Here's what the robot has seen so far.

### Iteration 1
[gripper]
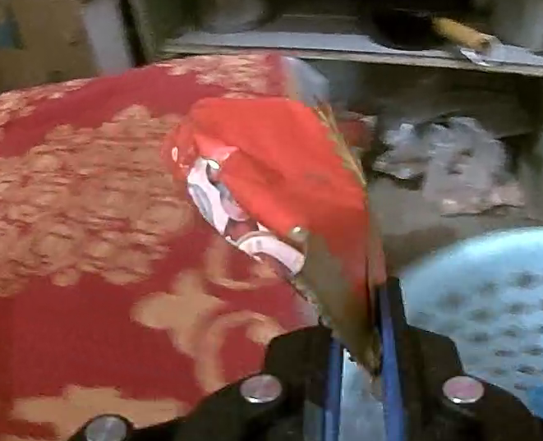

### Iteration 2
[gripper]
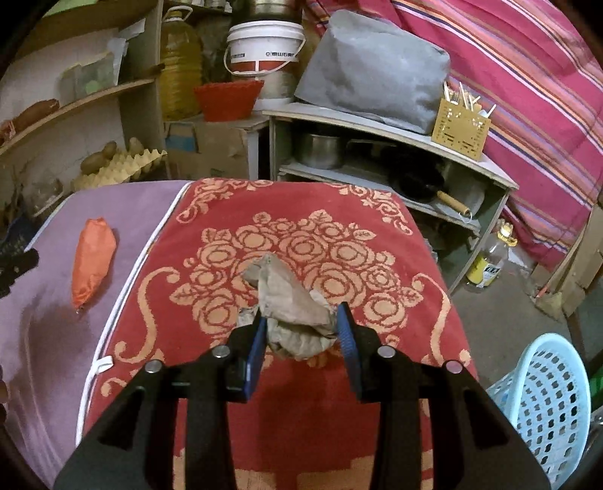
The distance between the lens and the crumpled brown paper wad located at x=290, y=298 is 112 millimeters.
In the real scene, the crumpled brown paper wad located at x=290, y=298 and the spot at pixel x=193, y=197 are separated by 258 millimeters, point to point.
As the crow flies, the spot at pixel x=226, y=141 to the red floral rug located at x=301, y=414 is 616 millimeters.
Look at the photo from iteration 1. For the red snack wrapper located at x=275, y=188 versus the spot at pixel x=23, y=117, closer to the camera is the red snack wrapper located at x=275, y=188.
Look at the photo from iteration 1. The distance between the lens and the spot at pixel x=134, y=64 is 859 millimeters.
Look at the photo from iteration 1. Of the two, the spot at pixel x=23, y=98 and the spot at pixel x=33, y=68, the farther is the spot at pixel x=33, y=68.
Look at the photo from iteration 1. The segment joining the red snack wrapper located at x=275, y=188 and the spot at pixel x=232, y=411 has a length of 42 millimeters.
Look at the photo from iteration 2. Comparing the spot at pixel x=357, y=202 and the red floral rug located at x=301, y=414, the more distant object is the spot at pixel x=357, y=202.
